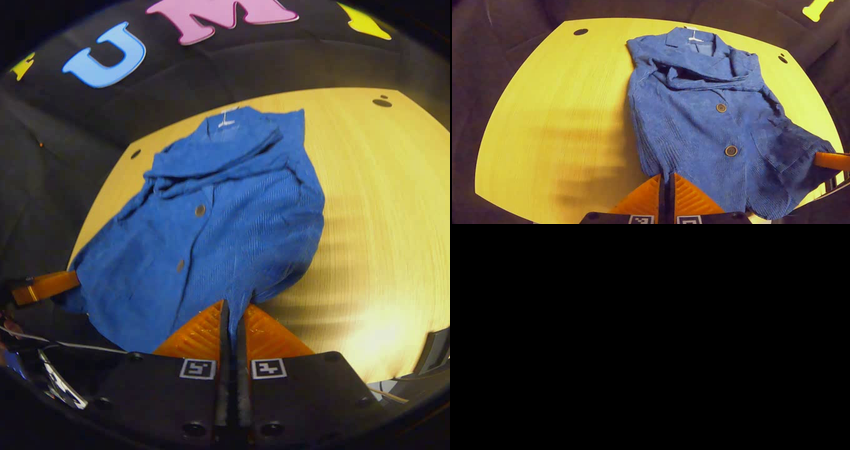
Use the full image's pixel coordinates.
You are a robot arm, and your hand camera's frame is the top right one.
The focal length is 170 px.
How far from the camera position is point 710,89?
0.365 meters

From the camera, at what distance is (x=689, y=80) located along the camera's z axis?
0.365 m

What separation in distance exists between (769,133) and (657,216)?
34.2 cm

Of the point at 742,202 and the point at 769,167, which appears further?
the point at 769,167

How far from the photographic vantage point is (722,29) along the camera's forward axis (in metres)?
0.628

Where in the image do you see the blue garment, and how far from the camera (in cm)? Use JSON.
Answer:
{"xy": [708, 126], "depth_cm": 30.3}

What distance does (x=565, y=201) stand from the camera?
0.222 m

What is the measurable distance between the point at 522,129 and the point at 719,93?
0.459 m

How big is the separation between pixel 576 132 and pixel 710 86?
30.5cm

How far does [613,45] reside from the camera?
47.3cm

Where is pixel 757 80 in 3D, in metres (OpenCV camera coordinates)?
(0.288, -0.101, 0.387)

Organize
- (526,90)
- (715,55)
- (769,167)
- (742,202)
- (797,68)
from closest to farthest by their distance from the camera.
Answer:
(742,202), (769,167), (526,90), (715,55), (797,68)

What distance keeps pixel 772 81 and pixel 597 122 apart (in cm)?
53.1

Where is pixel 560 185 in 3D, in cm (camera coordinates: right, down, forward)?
(-16.3, 14.3, 23.9)

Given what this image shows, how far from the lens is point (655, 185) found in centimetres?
12.2

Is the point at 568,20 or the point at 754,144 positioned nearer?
the point at 754,144

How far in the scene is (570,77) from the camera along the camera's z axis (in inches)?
15.24

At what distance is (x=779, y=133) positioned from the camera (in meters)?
0.292
